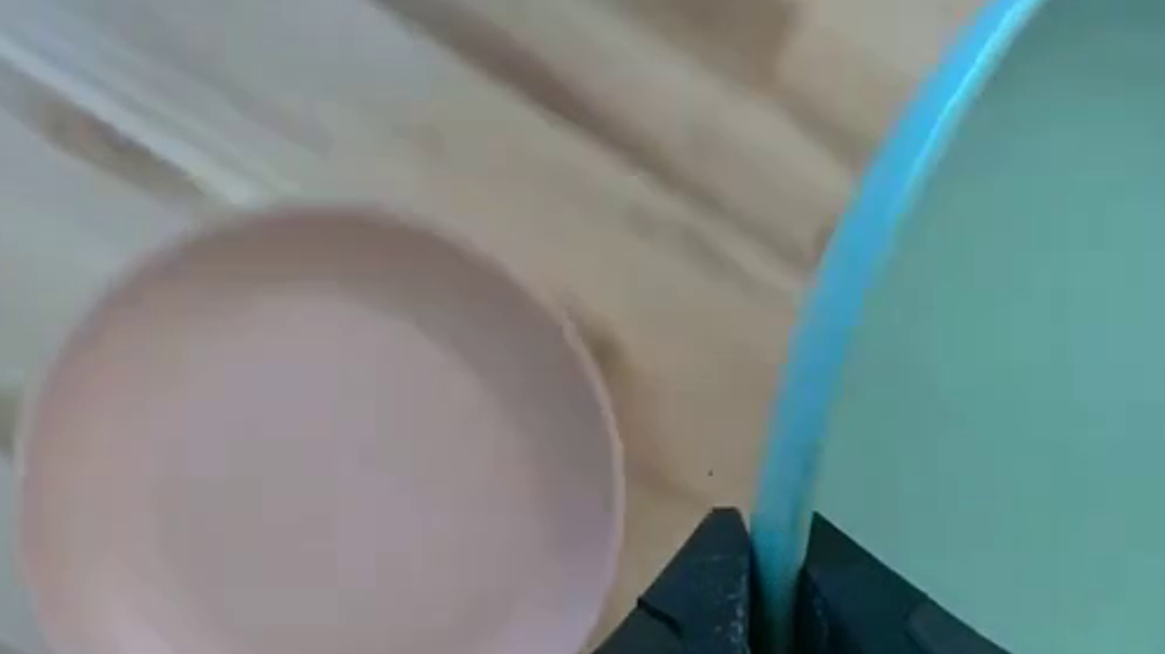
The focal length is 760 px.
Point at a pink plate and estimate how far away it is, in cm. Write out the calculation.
Location: (324, 455)
Endpoints: (24, 496), (613, 429)
Apparent size = √((613 − 24)² + (496 − 429)²) = 593 px
Real size ≈ 21.2 cm
Distance = focal length × real size / apparent size = 760 × 21.2 / 593 = 27.2 cm
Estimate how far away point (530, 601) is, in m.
0.281
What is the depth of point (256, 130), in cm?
27.3
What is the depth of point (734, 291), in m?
0.284
